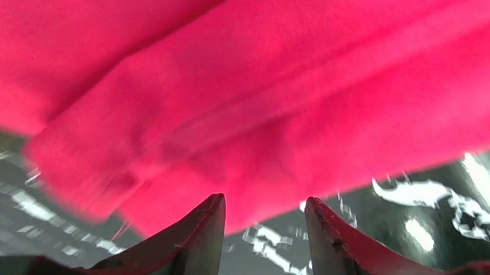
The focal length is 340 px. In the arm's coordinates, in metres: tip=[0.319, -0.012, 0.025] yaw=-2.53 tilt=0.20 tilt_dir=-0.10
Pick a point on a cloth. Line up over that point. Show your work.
Cloth: pixel (271, 79)
Going straight down, the gripper lands at: (265, 201)
Gap right in the image ≈ 0.001 m
Gap up in the image ≈ 0.059 m
Image right, in the arm's axes = (cos(yaw), sin(yaw)) = (cos(-2.53), sin(-2.53)) = (-0.819, -0.574)
Image up, in the arm's axes = (-sin(yaw), cos(yaw)) = (0.574, -0.819)
Move = gap right × image right + gap up × image up = 0.001 × (-0.819, -0.574) + 0.059 × (0.574, -0.819) = (0.033, -0.049) m
Target = tip + move = (0.319, -0.012) + (0.033, -0.049) = (0.352, -0.061) m
Distance to move = √(0.033² + (-0.049)²) = 0.059 m
Lined up already (within 0.02 m)? 0.059 ≥ 0.02, so no
